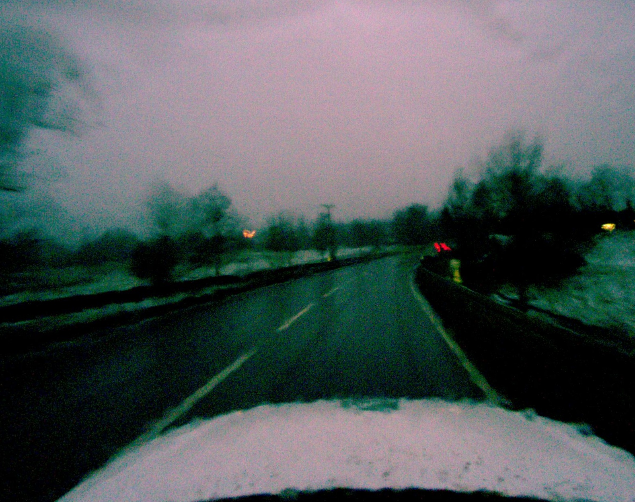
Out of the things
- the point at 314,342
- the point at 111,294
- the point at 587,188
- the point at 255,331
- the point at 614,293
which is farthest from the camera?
the point at 614,293

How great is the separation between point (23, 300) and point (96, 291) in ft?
4.29

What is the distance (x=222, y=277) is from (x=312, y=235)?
116 feet

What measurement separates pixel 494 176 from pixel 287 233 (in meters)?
21.8

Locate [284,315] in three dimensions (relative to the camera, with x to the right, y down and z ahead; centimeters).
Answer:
(-70, 146, 903)

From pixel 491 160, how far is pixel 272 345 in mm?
14930

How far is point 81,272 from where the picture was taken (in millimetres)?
8224

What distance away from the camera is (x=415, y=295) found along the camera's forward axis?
13855 millimetres

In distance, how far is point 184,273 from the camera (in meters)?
22.8

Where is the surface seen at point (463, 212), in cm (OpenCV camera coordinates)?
(1328, -345, 3402)

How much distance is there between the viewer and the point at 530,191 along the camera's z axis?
18.7 meters

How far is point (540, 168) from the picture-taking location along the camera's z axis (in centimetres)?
1732

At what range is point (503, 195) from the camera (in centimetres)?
1841

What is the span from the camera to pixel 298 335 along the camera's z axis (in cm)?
726

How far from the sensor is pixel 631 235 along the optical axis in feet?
149

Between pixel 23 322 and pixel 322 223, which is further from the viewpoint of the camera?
pixel 322 223

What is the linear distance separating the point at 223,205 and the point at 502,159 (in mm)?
45286

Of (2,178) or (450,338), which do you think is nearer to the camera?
(450,338)

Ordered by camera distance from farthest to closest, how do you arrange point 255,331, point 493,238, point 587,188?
1. point 493,238
2. point 587,188
3. point 255,331

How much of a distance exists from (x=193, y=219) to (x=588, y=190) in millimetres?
19848

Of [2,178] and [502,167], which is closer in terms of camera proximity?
[502,167]

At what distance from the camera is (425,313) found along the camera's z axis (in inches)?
394

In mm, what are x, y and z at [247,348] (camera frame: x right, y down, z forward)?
(-1068, 1505, 6259)
